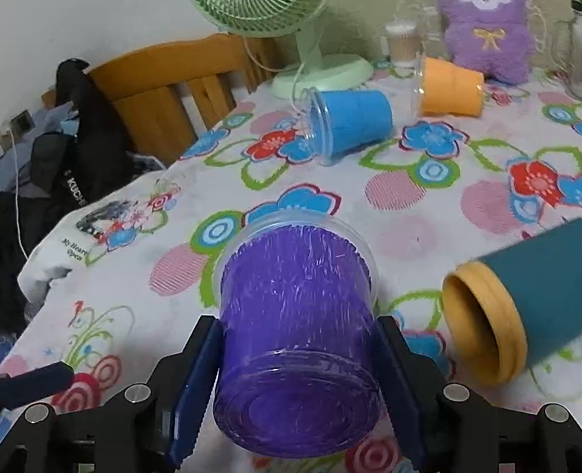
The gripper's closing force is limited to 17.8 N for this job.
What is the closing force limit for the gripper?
17.8 N
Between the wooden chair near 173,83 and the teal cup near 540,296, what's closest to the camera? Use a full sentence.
When the wooden chair near 173,83 and the teal cup near 540,296 are compared by distance to the camera, the closer is the teal cup.
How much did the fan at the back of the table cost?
I can't tell the fan's price from a photo.
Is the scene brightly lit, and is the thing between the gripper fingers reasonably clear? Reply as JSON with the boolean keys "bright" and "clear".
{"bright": true, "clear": true}
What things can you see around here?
I can see purple, blue, orange and teal cups, a pale green fan, a wooden chair, a black bag and a flowery tablecloth, along with the dark gripper.
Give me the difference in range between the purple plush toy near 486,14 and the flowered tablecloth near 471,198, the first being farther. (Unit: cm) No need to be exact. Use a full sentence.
The additional distance from the camera to the purple plush toy near 486,14, beyond the flowered tablecloth near 471,198, is 10 centimetres.
